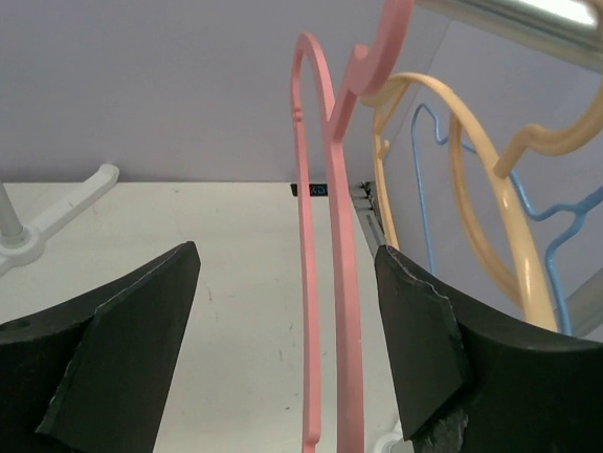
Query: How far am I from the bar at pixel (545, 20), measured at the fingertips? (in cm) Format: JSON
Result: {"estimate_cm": 12.9}
